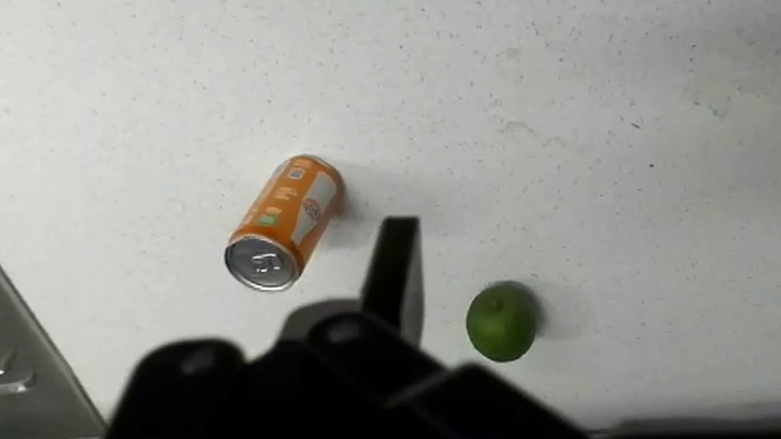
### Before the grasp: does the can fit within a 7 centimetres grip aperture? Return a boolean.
true

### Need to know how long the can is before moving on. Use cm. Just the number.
11.3

